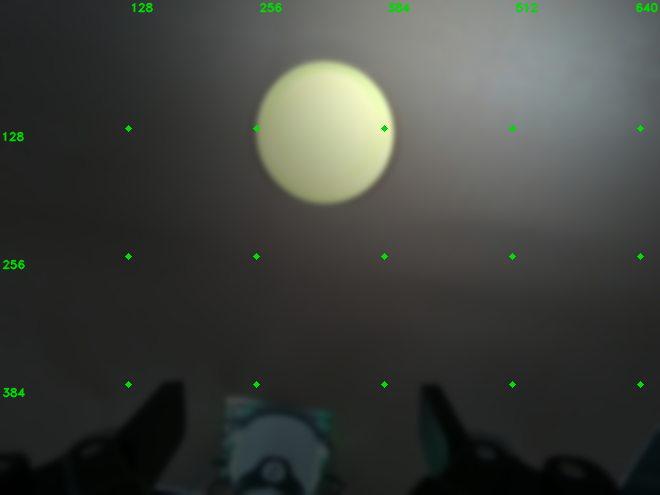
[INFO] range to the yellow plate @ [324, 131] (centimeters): 54.8
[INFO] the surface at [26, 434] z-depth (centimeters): 76.3
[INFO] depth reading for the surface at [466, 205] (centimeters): 57.7
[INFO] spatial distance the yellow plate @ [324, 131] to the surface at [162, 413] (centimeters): 47.3
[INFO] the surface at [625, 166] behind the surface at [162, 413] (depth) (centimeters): 41.9
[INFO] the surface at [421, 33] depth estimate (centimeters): 50.3
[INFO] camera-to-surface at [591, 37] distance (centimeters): 49.6
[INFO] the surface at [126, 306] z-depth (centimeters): 65.7
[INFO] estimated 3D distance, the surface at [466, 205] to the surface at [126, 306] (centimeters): 56.4
